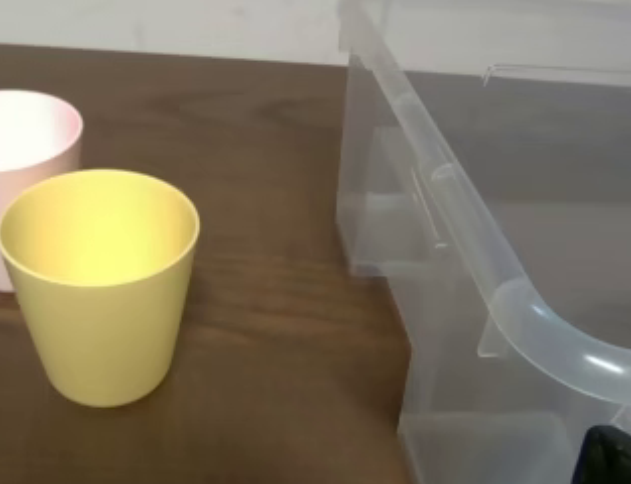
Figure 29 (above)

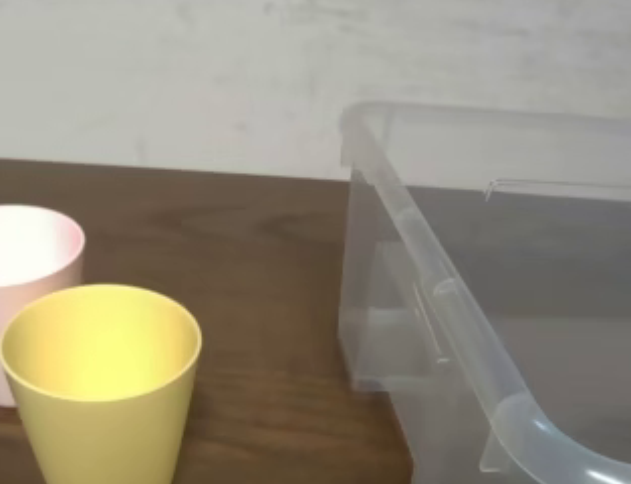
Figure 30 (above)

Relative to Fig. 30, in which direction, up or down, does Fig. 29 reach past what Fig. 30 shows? Down.
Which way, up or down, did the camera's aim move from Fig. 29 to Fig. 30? Up.
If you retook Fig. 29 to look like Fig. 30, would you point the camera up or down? Up.
